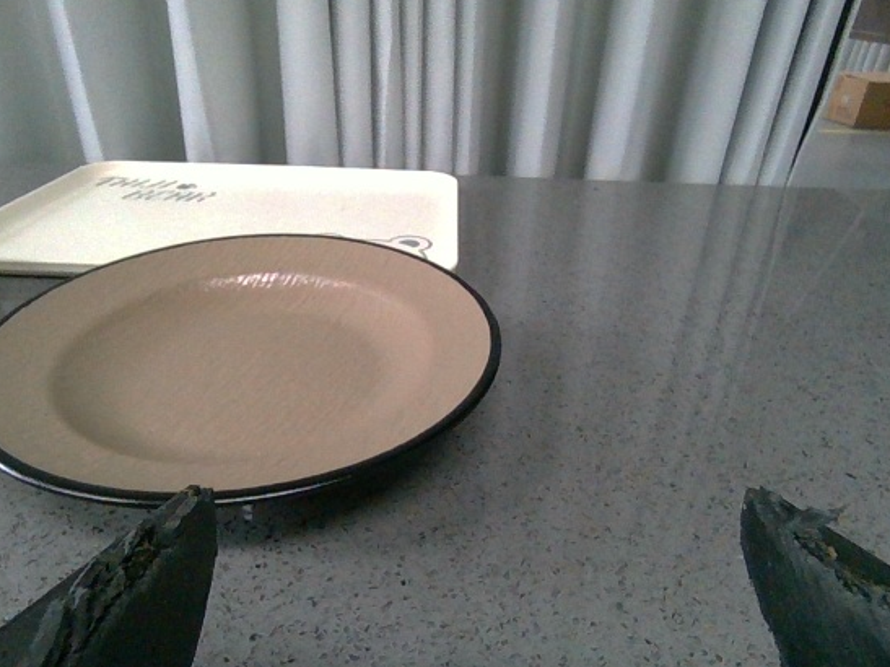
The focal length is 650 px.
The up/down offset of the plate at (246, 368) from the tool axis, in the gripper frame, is 9.4 cm down.
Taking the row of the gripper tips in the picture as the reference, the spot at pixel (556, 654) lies below it.
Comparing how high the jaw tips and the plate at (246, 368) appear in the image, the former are lower.
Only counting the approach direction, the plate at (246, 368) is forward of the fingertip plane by 19.9 cm.
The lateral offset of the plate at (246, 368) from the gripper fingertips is 9.0 cm left.
